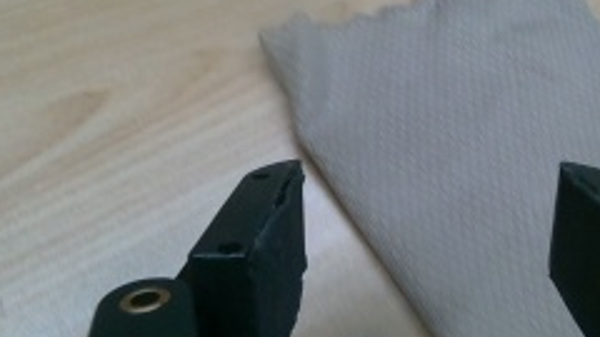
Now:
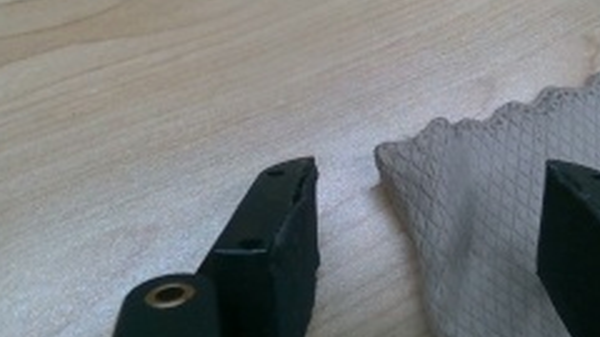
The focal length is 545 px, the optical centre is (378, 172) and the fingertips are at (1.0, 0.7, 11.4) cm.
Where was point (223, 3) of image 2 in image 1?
out of view
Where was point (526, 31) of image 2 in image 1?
out of view
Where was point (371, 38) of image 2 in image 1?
out of view
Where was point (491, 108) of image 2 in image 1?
[345, 20]
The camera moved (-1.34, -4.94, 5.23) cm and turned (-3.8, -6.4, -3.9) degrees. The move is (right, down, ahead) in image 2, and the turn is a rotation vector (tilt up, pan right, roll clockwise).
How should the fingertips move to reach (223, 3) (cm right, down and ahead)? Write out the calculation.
Same point in image 1: out of view, so can't triangulate
Estimated depth ≈ 13.4 cm
Right of the camera = (x − centre x) × depth ÷ focal length = (223 − 378) × 13.4 ÷ 545 = -3.8 cm
Down from the camera = (y − centre y) × depth ÷ focal length = (3 − 172) × 13.4 ÷ 545 = -4.2 cm
From the fingertips = (right, down, depth) − fingertips = (-3.8, -4.2, 13.4) − (1.0, 0.7, 11.4) = (-4.8, -4.9, 2.0) cm
Is that point where the fingertips would close? no
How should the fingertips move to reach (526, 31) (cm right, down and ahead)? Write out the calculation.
Same point in image 1: out of view, so can't triangulate
Estimated depth ≈ 14.1 cm
Right of the camera = (x − centre x) × depth ÷ focal length = (526 − 378) × 14.1 ÷ 545 = 3.8 cm
Down from the camera = (y − centre y) × depth ÷ focal length = (31 − 172) × 14.1 ÷ 545 = -3.6 cm
From the fingertips = (right, down, depth) − fingertips = (3.8, -3.6, 14.1) − (1.0, 0.7, 11.4) = (2.8, -4.3, 2.7) cm
Is that point where the fingertips would close? no
